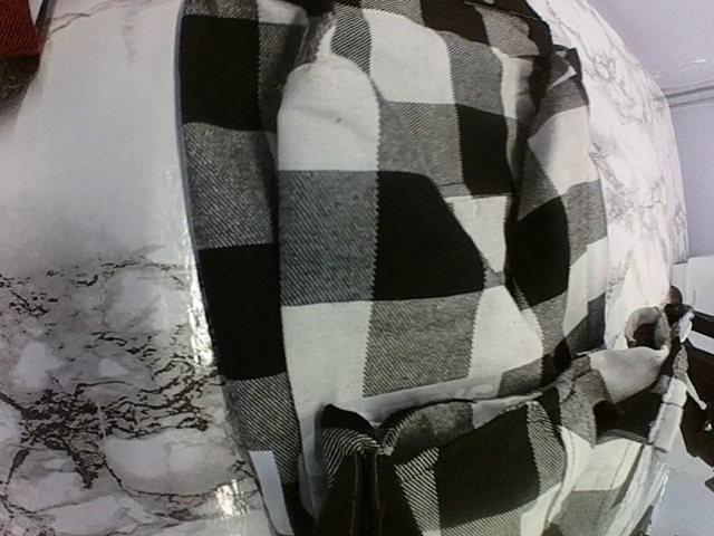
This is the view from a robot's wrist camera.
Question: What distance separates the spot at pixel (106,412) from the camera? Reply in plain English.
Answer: About 8.4 cm.

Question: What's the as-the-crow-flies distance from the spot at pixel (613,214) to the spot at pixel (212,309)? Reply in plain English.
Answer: ~29.3 cm

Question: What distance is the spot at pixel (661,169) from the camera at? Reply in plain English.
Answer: Close to 37.1 cm.

